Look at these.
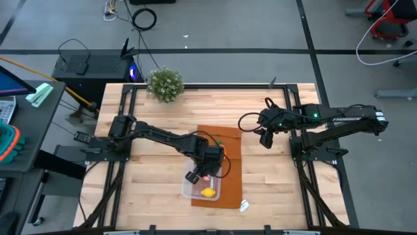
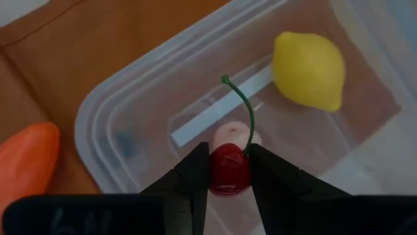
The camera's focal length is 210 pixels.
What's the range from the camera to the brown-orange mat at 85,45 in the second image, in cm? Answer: Roughly 15.7 cm
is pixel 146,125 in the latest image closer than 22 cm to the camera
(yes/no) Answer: Yes
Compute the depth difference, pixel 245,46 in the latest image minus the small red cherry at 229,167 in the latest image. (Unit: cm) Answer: Roughly 7.2 cm
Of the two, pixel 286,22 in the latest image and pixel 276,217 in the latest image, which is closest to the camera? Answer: Pixel 276,217 in the latest image
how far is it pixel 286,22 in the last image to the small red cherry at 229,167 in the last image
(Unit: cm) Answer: Roughly 13.6 cm
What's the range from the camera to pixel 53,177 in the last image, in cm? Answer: Roughly 15.0 cm
